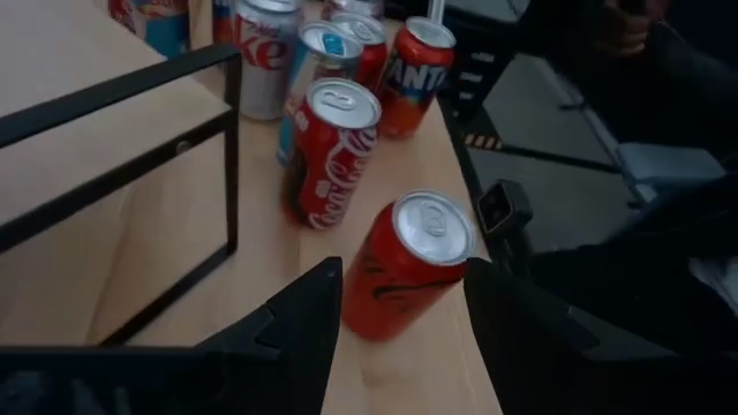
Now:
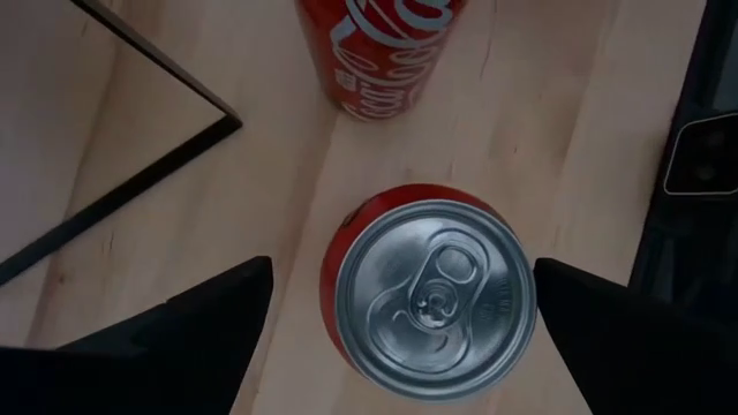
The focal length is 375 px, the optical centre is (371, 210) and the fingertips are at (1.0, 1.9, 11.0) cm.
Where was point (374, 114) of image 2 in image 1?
[328, 220]
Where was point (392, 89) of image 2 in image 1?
[346, 191]
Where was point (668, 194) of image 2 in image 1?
[487, 232]
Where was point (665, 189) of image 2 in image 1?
[486, 230]
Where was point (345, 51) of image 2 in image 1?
[333, 163]
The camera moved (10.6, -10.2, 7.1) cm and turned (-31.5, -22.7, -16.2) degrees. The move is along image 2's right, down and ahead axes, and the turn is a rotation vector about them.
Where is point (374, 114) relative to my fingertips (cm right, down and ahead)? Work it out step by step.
In image 1: (328, 220)
Lens distortion: small
Corrected for the turn = (328, 220) rotated by (31.5, 22.7, 16.2) degrees = (520, -2)
Shift in x = 520 - 374 = 146 px
Pixels from centre = 520 - 371 = 149 px
Depth = (focal length * move right - pixels from centre * move ahead) / shift = (375 * 10.6 - 149 * 7.1) / 146 = (3975 - 1057.9) / 146 = 2917.1 / 146 = 20.0 cm
Right of the camera = (x - centre x) * depth / focal length = (374 - 371) * 20.0 / 375 = 0.2 cm
Down from the camera = (y - centre y) * depth / focal length = (114 - 210) * 20.0 / 375 = -5.1 cm
From the fingertips = (right, down, depth) - fingertips = (0.2, -5.1, 20.0) - (1.0, 1.9, 11.0) = (-0.8, -7.0, 9.0) cm
Would the fingertips close on that exact spot? no
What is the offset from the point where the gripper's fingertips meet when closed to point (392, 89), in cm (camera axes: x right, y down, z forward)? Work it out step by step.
In image 1: (346, 191)
Lens distortion: small
Corrected for the turn = (346, 191) rotated by (31.5, 22.7, 16.2) degrees = (558, -40)
Shift in x = 558 - 392 = 166 px
Pixels from centre = 558 - 371 = 187 px
Depth = (focal length * move right - pixels from centre * move ahead) / shift = (375 * 10.6 - 187 * 7.1) / 166 = (3975 - 1327.7) / 166 = 2647.3 / 166 = 15.9 cm
Right of the camera = (x - centre x) * depth / focal length = (392 - 371) * 15.9 / 375 = 0.9 cm
Down from the camera = (y - centre y) * depth / focal length = (89 - 210) * 15.9 / 375 = -5.1 cm
From the fingertips = (right, down, depth) - fingertips = (0.9, -5.1, 15.9) - (1.0, 1.9, 11.0) = (-0.1, -7.0, 4.9) cm
Would the fingertips close on that exact spot? no
